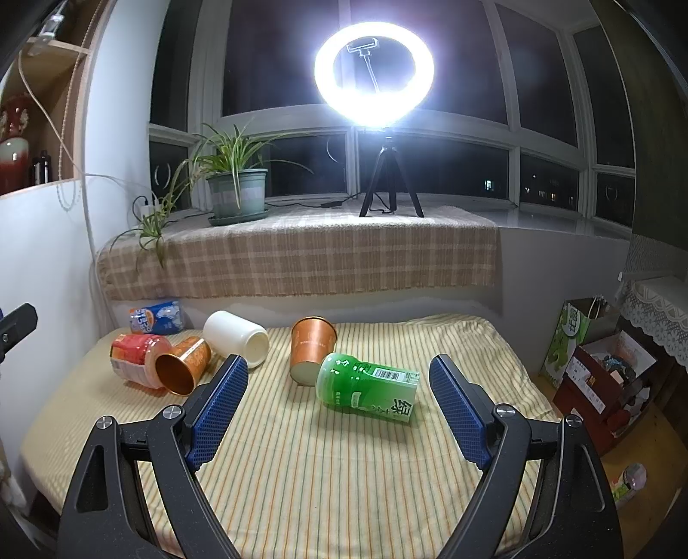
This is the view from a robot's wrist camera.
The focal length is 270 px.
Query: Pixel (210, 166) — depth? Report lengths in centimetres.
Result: 49 cm
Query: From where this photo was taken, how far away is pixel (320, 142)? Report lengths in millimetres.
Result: 1086 mm
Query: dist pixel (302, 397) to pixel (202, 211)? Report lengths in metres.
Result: 1.04 m
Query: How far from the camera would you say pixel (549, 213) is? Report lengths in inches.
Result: 46 in
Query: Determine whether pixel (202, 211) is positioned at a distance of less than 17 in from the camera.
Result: no
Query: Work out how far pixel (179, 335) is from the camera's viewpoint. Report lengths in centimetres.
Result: 47 cm
